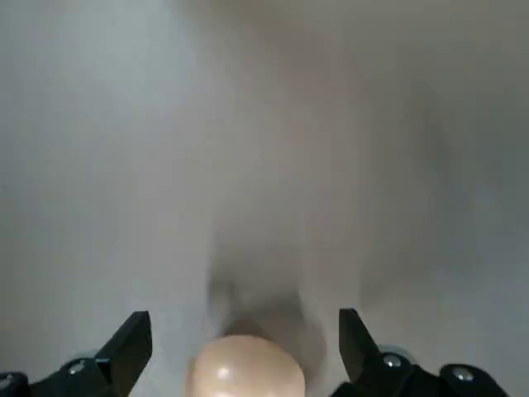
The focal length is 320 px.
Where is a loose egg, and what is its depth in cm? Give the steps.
Pixel: (243, 367)
Endpoints: (190, 365), (299, 365)
Apparent size = 299 - 190 = 109 px
True size ≈ 5.2 cm
Distance from the camera = focal length · true size / apparent size = 320 · 5.2 / 109 = 15.3 cm
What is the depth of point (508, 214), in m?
0.166
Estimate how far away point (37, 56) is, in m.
0.223
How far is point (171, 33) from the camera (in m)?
0.212
